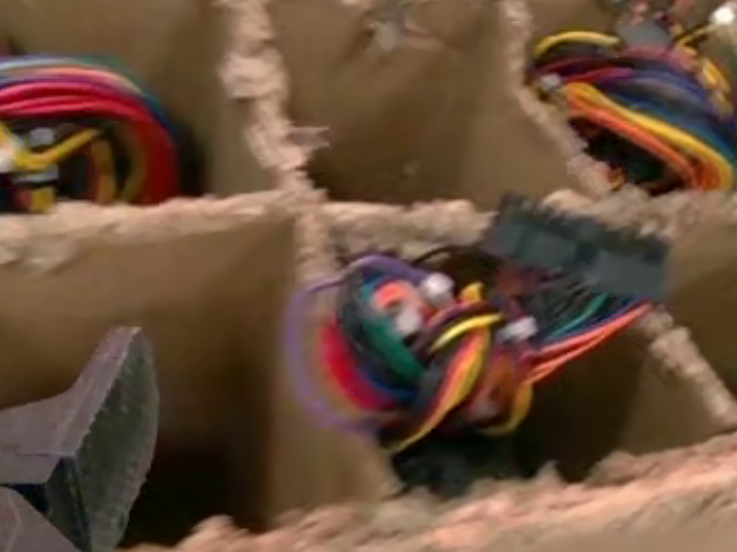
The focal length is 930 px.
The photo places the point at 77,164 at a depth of 0.265 m.
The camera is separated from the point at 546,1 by 0.322 m.
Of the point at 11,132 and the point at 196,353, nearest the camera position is the point at 11,132.
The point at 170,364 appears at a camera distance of 0.286 m.
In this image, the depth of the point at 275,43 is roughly 0.302 m.
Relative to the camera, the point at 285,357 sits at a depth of 0.263 m.
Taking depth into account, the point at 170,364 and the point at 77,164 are 0.066 m apart.
